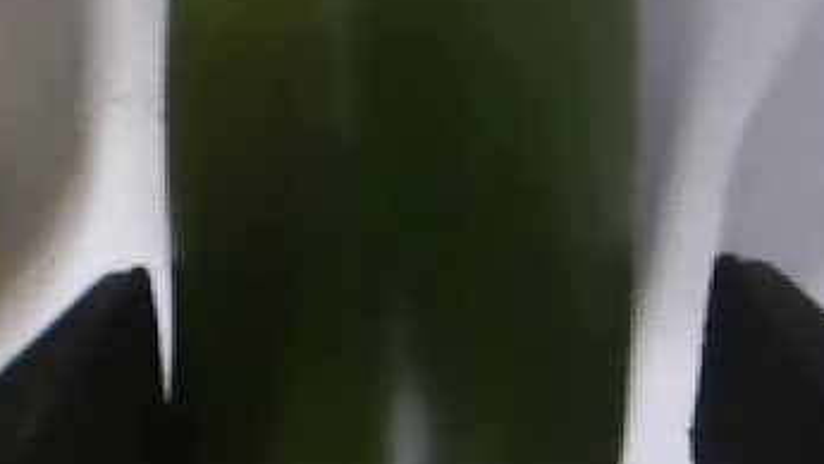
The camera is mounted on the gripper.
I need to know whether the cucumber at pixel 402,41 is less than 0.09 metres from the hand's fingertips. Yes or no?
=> Yes.
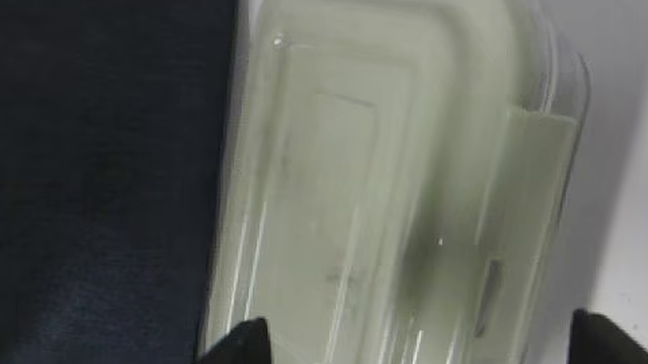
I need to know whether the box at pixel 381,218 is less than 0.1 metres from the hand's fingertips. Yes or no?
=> Yes.
